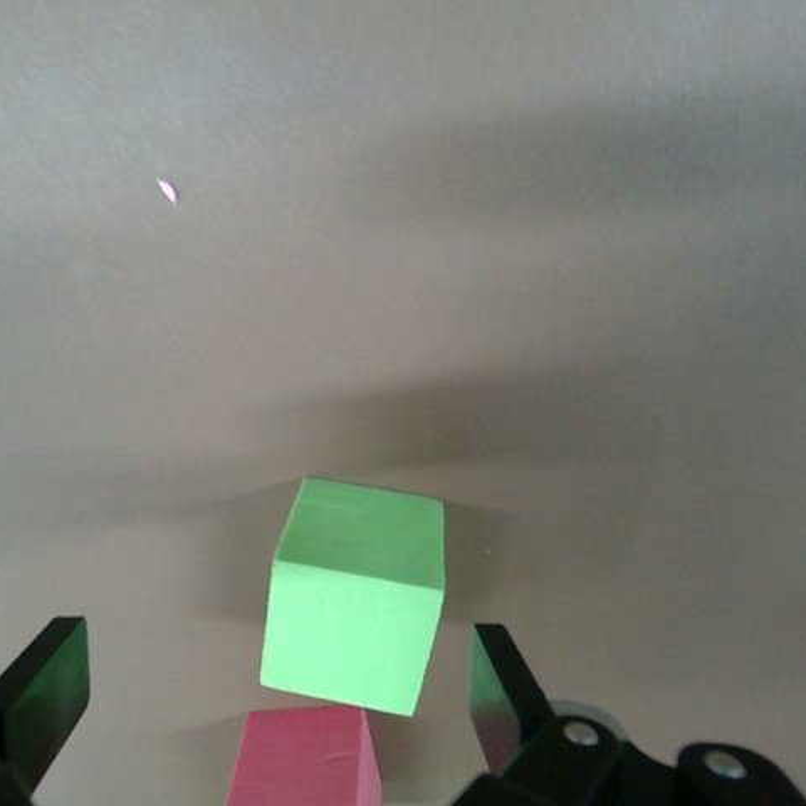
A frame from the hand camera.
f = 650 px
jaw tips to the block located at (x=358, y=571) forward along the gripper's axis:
0.06 m
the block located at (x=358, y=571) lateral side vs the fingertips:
Right
